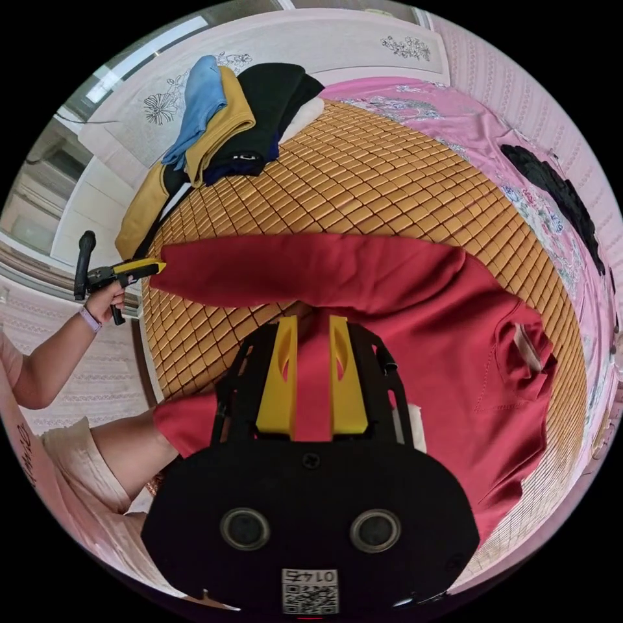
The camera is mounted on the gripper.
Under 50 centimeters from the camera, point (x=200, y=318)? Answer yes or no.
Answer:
yes
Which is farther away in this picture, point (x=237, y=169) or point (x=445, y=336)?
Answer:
point (x=237, y=169)
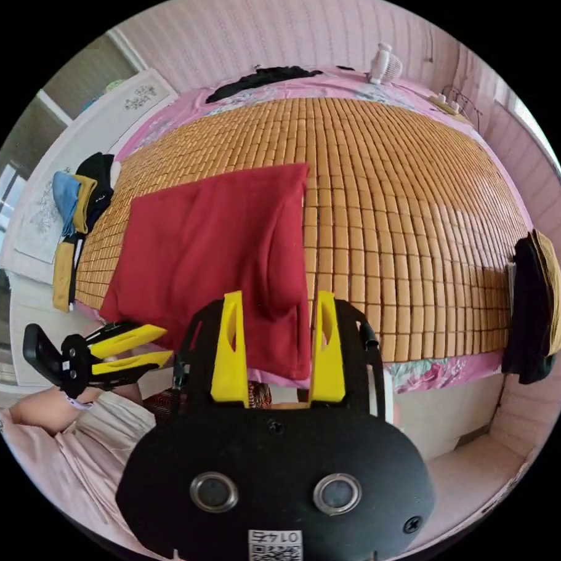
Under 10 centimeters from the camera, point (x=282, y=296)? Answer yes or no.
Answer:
no
